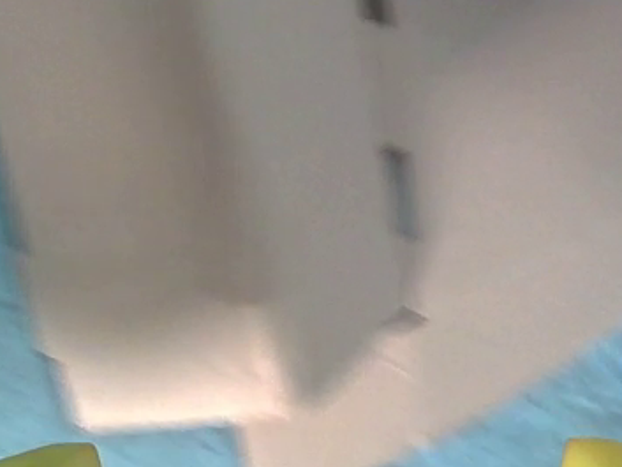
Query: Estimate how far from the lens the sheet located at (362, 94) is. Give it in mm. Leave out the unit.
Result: 135
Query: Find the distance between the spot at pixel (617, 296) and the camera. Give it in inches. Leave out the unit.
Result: 8
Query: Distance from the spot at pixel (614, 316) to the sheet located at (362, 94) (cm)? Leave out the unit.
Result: 12
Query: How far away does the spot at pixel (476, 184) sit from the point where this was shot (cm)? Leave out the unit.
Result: 16
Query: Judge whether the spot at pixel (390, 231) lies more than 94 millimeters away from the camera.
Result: yes
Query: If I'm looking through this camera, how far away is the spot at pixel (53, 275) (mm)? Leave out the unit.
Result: 118
